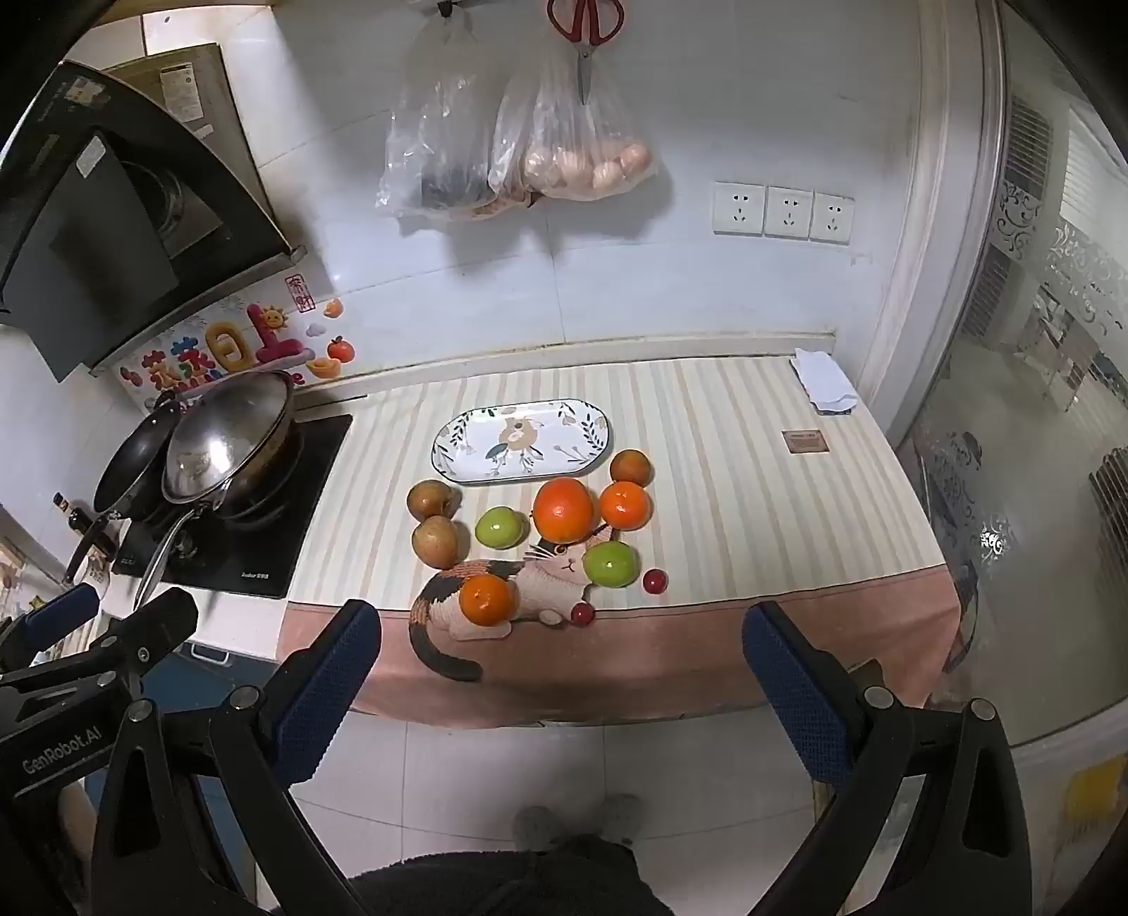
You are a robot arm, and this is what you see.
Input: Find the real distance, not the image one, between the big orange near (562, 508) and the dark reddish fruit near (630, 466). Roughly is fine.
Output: 11 cm
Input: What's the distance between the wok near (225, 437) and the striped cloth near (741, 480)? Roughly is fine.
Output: 79 cm
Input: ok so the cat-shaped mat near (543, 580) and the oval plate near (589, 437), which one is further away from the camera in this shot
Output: the oval plate
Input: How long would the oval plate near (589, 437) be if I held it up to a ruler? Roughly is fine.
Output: 28 cm
